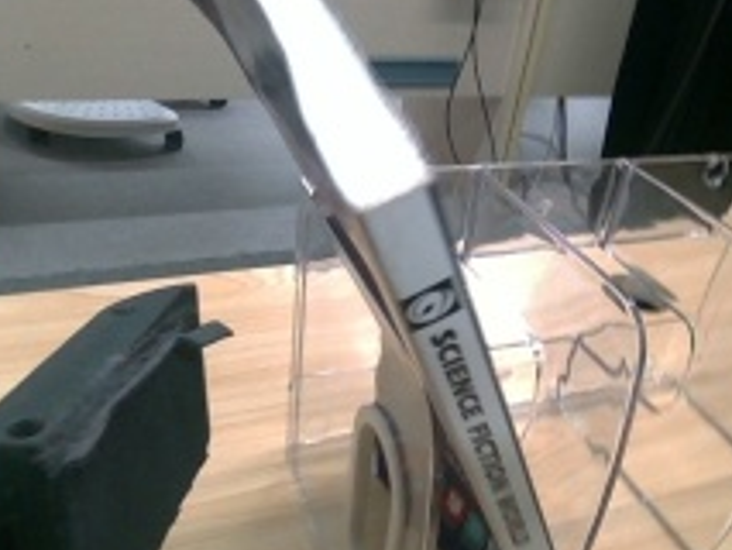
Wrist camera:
the spot at (331, 452) depth estimate = 0.36 m.
the spot at (561, 125) depth value = 1.85 m.
the spot at (530, 142) camera depth = 1.86 m.
sensor-to-spot at (245, 517) distance = 0.32 m.
